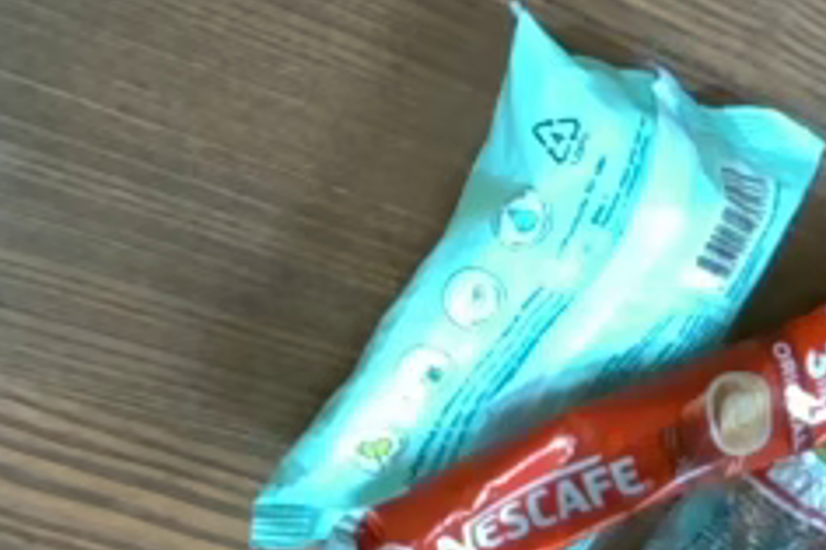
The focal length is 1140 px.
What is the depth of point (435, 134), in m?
0.248
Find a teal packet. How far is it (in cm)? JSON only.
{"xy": [582, 282], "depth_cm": 23.0}
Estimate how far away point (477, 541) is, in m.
0.232
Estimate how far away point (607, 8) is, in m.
0.249
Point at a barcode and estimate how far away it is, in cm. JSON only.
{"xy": [747, 190], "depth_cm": 24.1}
